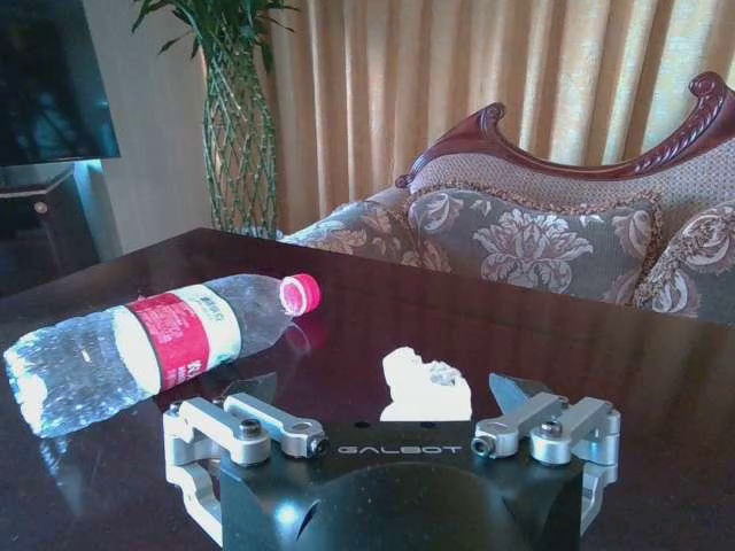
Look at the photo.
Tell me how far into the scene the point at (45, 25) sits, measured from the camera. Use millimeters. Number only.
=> 1731
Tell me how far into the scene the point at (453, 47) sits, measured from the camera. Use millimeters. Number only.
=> 1964
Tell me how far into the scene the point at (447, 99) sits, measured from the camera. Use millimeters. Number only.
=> 2059
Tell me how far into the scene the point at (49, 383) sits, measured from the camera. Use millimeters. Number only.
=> 235
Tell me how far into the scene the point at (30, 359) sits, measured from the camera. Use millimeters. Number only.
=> 234
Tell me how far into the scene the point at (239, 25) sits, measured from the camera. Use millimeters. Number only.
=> 1663
